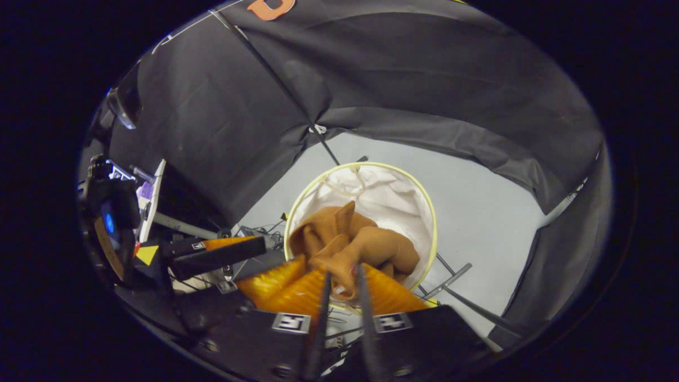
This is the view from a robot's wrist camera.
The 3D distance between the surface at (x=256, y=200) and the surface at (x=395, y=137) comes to 99.2 centimetres.
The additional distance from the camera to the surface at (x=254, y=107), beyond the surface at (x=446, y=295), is 40.0 centimetres.
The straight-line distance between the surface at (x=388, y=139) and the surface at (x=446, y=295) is 82.9 centimetres.
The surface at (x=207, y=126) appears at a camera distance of 82.7 centimetres.
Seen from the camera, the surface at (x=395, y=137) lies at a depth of 83.2 centimetres.
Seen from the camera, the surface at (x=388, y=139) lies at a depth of 86.0 centimetres.
